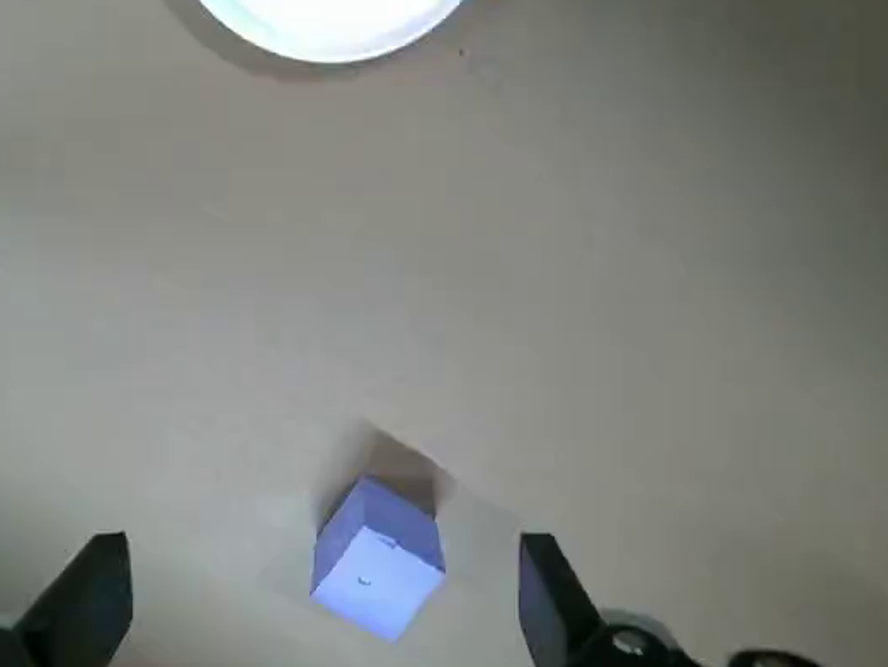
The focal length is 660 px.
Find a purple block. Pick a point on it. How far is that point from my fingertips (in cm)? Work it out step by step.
Where the fingertips would meet: at (330, 538), depth ≈ 15.6 cm
Purple block: at (381, 567), depth ≈ 38.1 cm
Ahead = object depth - fingertip depth = 38.1 - 15.6 = 22.5 cm
Right of the fingertips ≈ 1.8 cm
Down from the fingertips ≈ 9.6 cm
Total distance = sqrt(ahead^2 + right^2 + down^2) = sqrt(22.5^2 + 1.8^2 + 9.6^2) = 24.5 cm
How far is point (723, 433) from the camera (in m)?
0.425
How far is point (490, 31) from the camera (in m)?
0.366
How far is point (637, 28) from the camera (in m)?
0.365
